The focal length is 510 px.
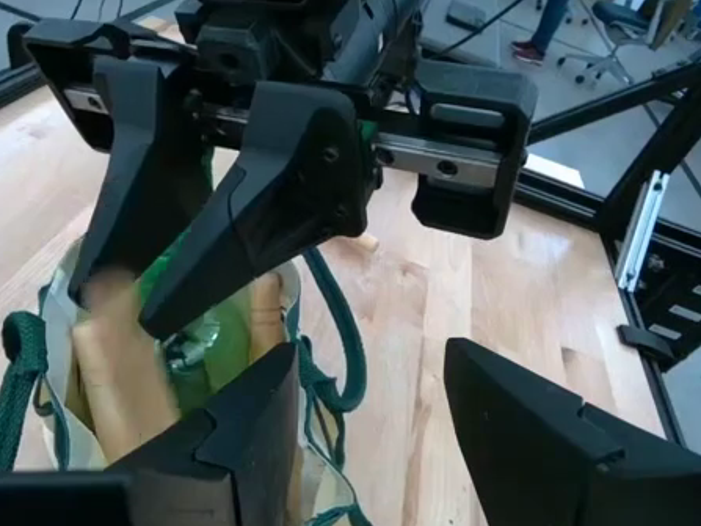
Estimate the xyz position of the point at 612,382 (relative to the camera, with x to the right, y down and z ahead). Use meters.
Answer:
(0.248, 0.113, 0.493)

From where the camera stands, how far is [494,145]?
0.493 ft

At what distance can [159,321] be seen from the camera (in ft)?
0.434

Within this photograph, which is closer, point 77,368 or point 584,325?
point 77,368

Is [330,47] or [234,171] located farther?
[330,47]

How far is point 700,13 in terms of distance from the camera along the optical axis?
4.435 m

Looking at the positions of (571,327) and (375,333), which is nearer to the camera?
(375,333)

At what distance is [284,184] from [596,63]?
503.6 cm

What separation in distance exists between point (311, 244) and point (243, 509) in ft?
0.387

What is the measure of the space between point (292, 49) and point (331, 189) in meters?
0.049

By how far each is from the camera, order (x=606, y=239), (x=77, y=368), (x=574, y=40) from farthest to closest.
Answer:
(x=574, y=40) → (x=606, y=239) → (x=77, y=368)

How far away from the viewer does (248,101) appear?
0.574 ft

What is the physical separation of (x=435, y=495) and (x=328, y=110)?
0.985 ft

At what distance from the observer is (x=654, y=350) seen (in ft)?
1.768

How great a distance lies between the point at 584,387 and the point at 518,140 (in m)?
0.400

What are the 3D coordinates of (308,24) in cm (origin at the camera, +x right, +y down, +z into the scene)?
(-1.4, -7.7, 16.4)

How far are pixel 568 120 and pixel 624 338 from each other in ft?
0.875

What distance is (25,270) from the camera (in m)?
0.379

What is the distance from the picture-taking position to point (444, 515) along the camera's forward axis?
0.342 meters

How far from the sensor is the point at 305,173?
159mm

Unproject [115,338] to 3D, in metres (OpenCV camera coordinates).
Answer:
(-0.065, 0.021, 0.135)

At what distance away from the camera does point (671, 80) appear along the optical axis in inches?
23.12

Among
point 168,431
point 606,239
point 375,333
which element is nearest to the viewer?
point 168,431
